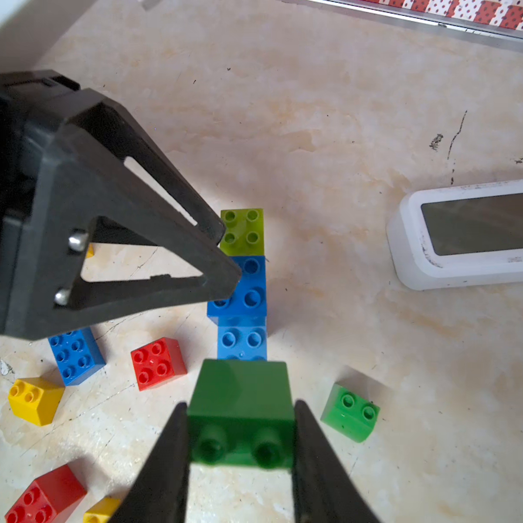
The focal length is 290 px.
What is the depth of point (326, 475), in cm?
6.7
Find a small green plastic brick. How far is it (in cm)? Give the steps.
Position in the image: (242, 418)
Edges: (187, 411), (294, 416)
Size in pixels = √((294 − 187)² + (416 − 411)²) = 107 px
True size ≈ 3.1 cm
Distance = focal length × true size / size in pixels = 290 × 3.1 / 107 = 8.4 cm
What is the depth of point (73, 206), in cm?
8.4
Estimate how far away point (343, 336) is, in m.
0.269
